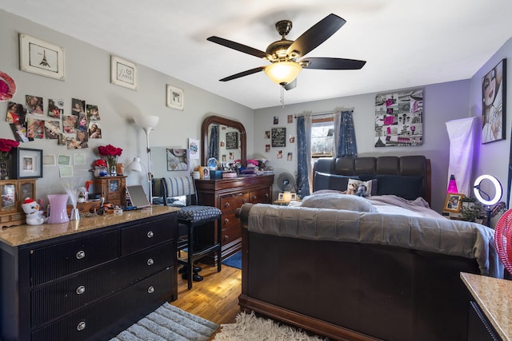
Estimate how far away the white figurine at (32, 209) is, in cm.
158.5
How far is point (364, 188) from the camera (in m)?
3.13
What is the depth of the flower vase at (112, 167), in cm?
223.6
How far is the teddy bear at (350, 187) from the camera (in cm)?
315.6
